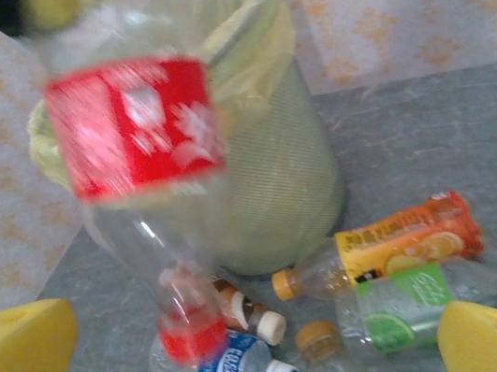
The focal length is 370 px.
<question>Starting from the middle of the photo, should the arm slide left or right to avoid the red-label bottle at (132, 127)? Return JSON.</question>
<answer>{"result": "right"}</answer>
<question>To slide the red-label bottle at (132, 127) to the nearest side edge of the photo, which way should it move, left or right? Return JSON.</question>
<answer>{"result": "left"}</answer>
